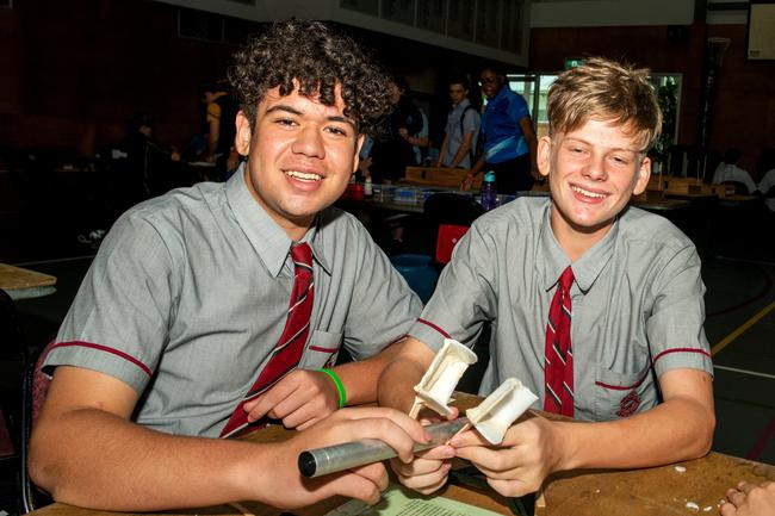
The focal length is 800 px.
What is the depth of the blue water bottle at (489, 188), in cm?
498.0
